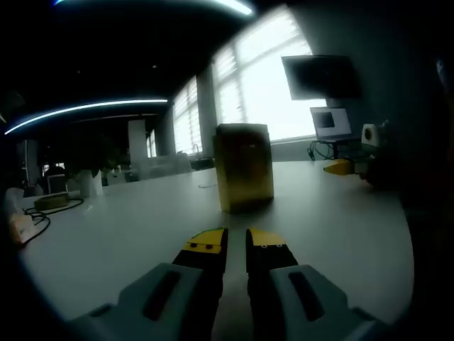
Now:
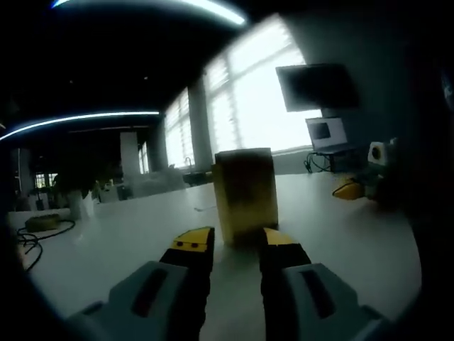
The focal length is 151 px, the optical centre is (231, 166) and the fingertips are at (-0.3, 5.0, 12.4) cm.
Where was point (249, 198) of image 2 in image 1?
[246, 172]
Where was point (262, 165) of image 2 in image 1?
[258, 140]
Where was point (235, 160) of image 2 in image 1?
[234, 133]
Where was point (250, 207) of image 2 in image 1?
[247, 181]
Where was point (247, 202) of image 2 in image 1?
[244, 176]
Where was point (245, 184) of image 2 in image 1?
[243, 158]
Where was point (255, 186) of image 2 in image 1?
[252, 161]
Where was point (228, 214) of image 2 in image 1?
[225, 185]
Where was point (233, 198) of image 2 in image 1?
[231, 170]
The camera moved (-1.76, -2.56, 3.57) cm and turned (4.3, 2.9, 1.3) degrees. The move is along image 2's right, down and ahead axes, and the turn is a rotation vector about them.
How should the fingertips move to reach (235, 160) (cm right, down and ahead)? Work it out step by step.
Same point in image 1: (234, 133)
Lens distortion: too large to triangulate
Depth by eye ≈ 24.8 cm
Right of the camera = (x − centre x) × depth ÷ focal length = (235 − 231) × 24.8 ÷ 151 = 0.7 cm
Down from the camera = (y − centre y) × depth ÷ focal length = (160 − 166) × 24.8 ÷ 151 = -1.0 cm
Offset = (right, down, depth) − fingertips = (0.7, -1.0, 24.8) − (-0.3, 5.0, 12.4) = (1.0, -6.0, 12.4) cm
Is that point where the fingertips would close? no
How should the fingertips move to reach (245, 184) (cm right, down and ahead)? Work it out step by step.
Same point in image 1: (243, 158)
Lens distortion: small
Corrected for the turn = (243, 158) rotated by (-4.3, -2.9, -1.3) degrees = (235, 169)
Shift in y = 169 − 184 = -15 px
Pixels from centre = 169 − 166 = 3 px
Depth = (focal length × move down − pixels from centre × move ahead) ÷ shift = (151 × (-2.56) − 3 × 3.57) ÷ (-15) = (-386.56 − 10.71) ÷ (-15) = -397.27 ÷ (-15) = 26.5 cm
Right of the camera ≈ 2.6 cm
Down from the camera ≈ 3.1 cm
Offset = (right, down, depth) − fingertips = (2.6, 3.1, 26.5) − (-0.3, 5.0, 12.4) = (2.9, -1.9, 14.1) cm
Is that point where the fingertips would close? no
